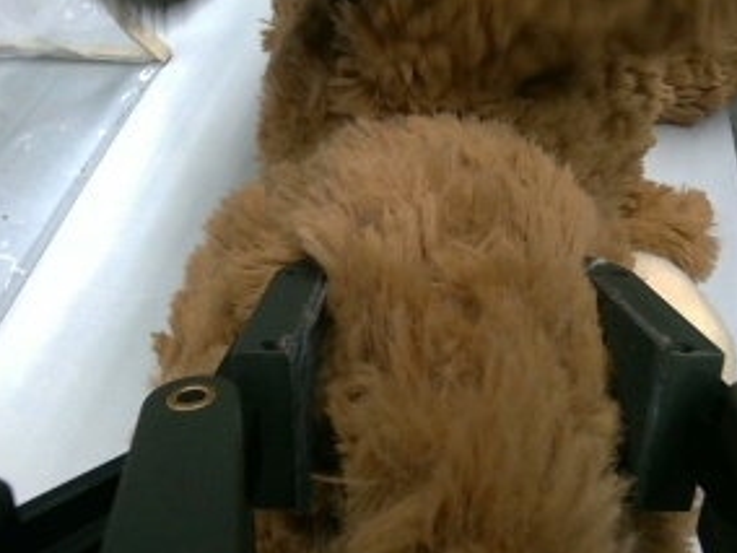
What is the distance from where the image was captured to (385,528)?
0.072m

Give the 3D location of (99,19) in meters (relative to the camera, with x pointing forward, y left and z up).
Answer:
(0.351, 0.165, 0.159)

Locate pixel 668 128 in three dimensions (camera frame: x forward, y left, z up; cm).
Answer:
(24.4, -13.5, 6.7)

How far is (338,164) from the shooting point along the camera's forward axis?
11.6 centimetres

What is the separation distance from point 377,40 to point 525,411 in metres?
0.111

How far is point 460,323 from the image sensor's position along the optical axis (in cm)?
8.4

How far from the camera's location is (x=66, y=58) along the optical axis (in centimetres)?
33.3

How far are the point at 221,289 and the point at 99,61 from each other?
281mm

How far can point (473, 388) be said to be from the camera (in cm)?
7.8

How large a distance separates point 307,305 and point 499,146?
0.180 ft

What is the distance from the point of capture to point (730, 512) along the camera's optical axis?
0.065 metres

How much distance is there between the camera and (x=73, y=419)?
216 mm

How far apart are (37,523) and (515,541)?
0.055 metres

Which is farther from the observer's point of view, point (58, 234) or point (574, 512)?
point (58, 234)

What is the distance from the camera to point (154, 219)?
261 mm

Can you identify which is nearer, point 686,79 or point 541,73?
point 541,73

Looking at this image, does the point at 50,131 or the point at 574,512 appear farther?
the point at 50,131

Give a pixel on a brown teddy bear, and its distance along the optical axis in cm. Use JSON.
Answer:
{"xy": [460, 172], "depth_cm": 10.5}
